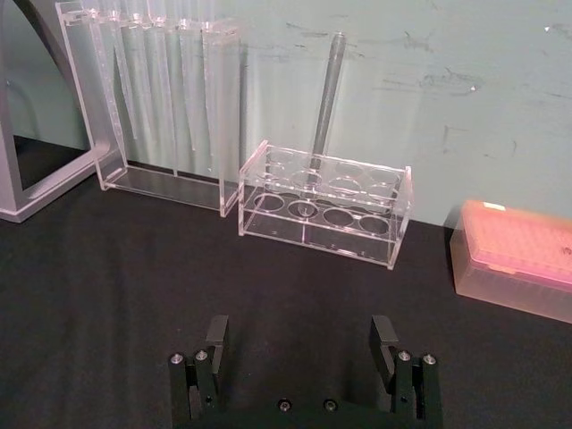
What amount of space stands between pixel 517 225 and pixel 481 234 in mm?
43

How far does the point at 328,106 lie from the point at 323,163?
0.059 metres

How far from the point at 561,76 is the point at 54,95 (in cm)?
54.8

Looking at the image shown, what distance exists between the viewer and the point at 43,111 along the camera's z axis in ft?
1.527

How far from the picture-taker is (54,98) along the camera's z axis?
449 millimetres

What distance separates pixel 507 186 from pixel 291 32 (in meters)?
0.260

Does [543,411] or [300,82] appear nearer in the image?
[543,411]

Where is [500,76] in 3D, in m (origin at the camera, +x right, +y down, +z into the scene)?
(0.187, -0.120, 0.301)

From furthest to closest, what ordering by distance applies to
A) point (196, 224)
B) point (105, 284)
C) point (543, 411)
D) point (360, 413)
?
1. point (196, 224)
2. point (105, 284)
3. point (543, 411)
4. point (360, 413)

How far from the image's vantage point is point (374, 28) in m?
0.307

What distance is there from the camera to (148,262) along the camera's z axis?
12.32 inches

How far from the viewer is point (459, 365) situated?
255 mm

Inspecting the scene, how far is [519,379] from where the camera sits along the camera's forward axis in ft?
0.821

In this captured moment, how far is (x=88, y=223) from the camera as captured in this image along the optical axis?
13.79 inches

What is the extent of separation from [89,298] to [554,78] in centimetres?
42.1

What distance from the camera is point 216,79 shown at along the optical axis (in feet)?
1.158

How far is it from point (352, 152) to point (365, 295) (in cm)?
15.5

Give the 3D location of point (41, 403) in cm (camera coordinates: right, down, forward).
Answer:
(-14.7, 11.4, 21.1)

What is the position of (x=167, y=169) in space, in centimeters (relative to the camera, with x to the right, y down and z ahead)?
(-15.0, -5.9, 45.4)

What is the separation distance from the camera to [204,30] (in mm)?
298

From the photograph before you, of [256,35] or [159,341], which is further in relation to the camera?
[256,35]

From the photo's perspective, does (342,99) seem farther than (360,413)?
Yes

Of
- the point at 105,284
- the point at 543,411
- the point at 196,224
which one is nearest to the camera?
the point at 543,411
